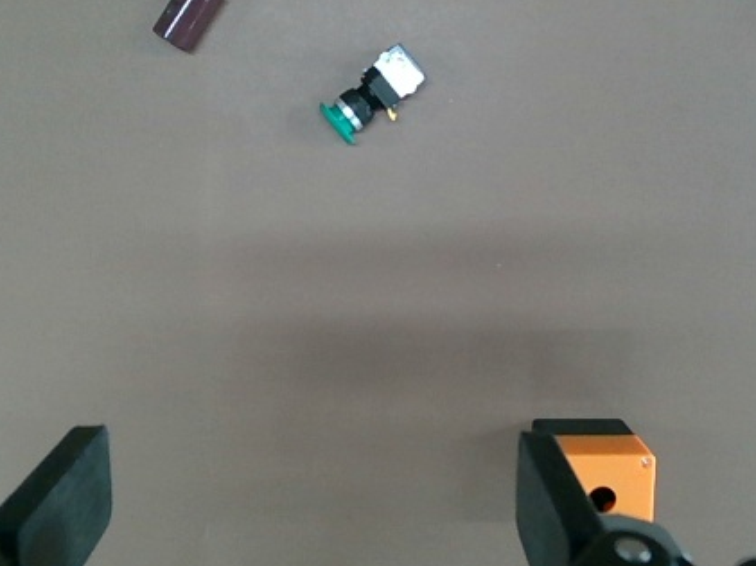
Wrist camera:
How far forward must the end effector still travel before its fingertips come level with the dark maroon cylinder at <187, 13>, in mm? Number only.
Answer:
375
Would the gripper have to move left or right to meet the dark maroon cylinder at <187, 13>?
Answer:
left
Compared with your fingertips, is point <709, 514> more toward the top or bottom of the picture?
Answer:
Bottom.
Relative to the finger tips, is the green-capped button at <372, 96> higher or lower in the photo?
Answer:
Higher.
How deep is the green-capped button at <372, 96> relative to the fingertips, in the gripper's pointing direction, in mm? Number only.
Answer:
372
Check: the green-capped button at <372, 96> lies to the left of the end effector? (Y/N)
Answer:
N.
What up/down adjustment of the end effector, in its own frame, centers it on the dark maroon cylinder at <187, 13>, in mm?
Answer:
152 up
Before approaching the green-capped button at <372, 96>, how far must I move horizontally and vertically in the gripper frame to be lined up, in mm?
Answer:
20 right, then 90 up
